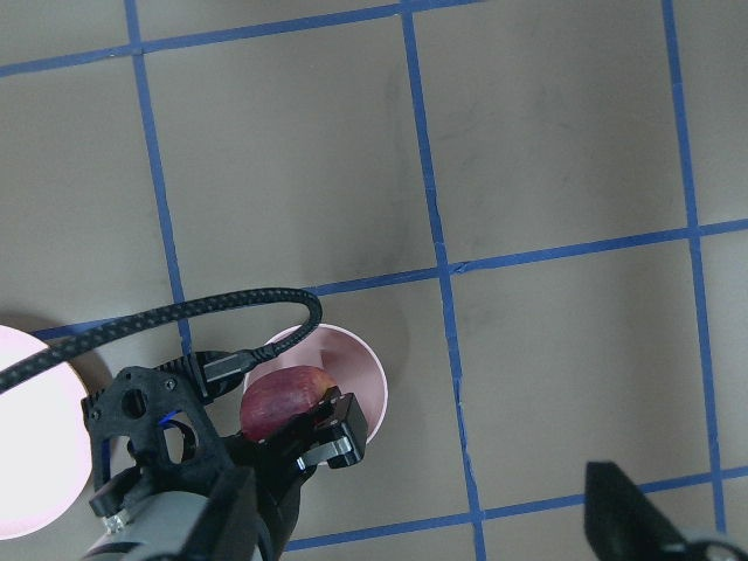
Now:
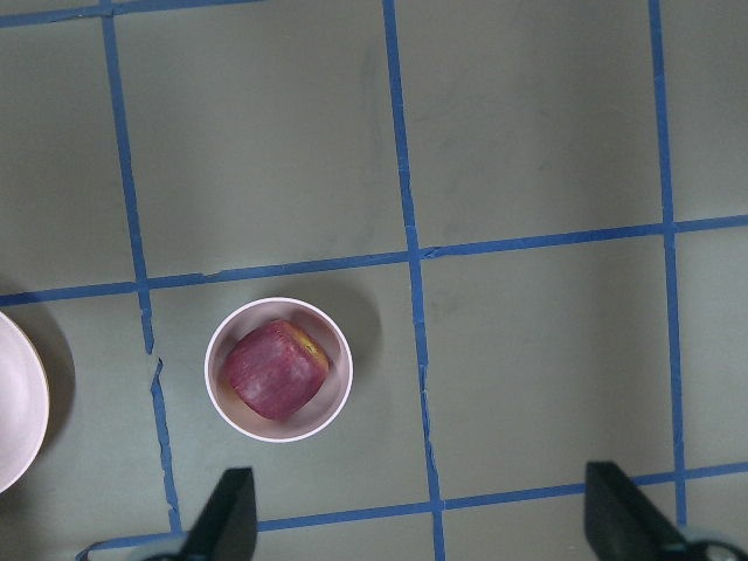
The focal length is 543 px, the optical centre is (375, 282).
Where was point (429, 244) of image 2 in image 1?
[458, 260]
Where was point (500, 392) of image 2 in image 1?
[535, 401]
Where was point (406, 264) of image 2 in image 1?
[436, 280]
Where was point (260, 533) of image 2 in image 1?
[307, 549]
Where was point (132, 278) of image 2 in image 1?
[171, 305]
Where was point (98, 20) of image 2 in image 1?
[129, 59]
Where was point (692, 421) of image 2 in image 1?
[726, 421]
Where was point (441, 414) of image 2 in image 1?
[477, 425]
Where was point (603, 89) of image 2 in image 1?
[622, 99]
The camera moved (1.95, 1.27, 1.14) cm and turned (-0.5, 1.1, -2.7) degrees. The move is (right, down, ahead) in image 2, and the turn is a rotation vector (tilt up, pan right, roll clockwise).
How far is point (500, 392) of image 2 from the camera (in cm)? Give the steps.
Match in image 1: (535, 401)
Lens distortion: small
Corrected for the turn = (535, 401) rotated by (0.5, -1.1, 2.7) degrees = (518, 403)
Shift in x = 518 - 500 = 18 px
Pixels from centre = 518 - 375 = 143 px
Depth = (focal length × move right - pixels from centre × move ahead) / shift = (543 × 1.95 - 143 × 1.14) / 18 = (1058.85 - 163.02) / 18 = 895.83 / 18 = 49.8 cm
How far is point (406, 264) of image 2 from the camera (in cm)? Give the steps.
Match in image 1: (436, 280)
Lens distortion: small
Corrected for the turn = (436, 280) rotated by (0.5, -1.1, 2.7) degrees = (426, 278)
Shift in x = 426 - 406 = 20 px
Pixels from centre = 426 - 375 = 51 px
Depth = (focal length × move right - pixels from centre × move ahead) / shift = (543 × 1.95 - 51 × 1.14) / 20 = (1058.85 - 58.14) / 20 = 1000.71 / 20 = 50.0 cm
